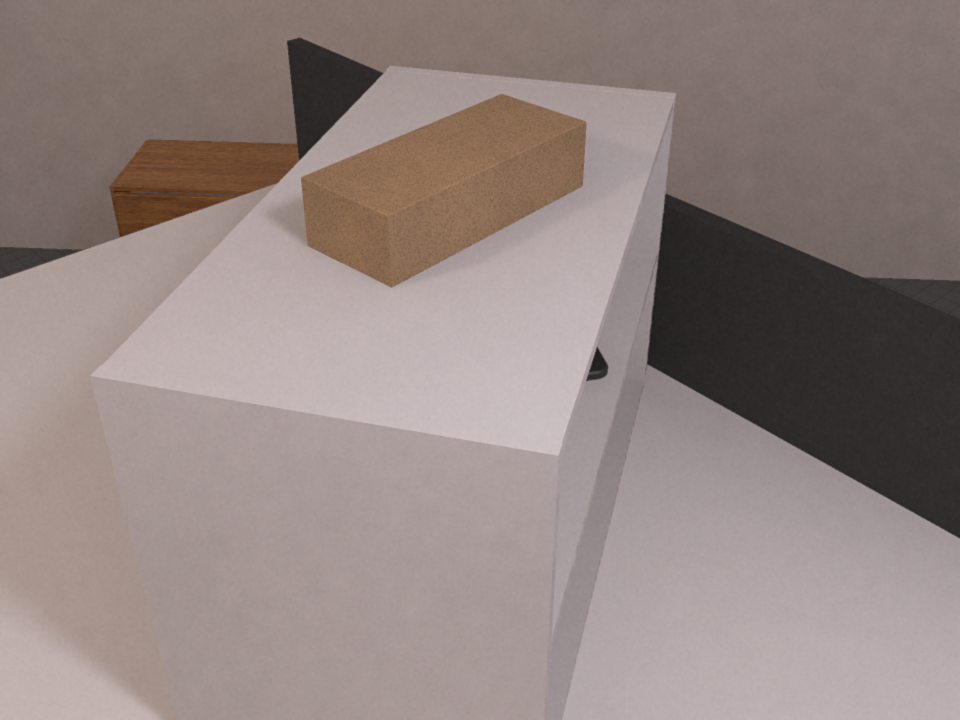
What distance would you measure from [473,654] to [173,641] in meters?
0.20

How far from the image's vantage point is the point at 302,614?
0.64 metres

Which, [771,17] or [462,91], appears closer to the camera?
[462,91]

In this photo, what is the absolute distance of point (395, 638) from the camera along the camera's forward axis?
2.061ft

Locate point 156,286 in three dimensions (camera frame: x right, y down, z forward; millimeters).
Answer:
(-367, -83, 1231)

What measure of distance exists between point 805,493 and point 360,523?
50.3 cm

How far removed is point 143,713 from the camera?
0.76 metres

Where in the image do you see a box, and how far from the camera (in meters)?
(442, 187), 0.650 meters

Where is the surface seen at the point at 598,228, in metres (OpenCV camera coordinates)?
(0.078, -0.086, 0.711)

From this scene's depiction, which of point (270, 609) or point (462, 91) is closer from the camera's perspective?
point (270, 609)

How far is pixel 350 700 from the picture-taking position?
0.67 metres

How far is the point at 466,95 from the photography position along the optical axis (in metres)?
0.90

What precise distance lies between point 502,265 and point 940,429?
16.72 inches

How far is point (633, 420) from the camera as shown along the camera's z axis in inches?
39.88

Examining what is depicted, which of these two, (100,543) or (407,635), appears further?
(100,543)

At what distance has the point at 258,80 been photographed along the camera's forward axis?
8.456ft

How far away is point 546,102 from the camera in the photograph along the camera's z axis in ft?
2.92

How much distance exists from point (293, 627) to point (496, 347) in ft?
0.69
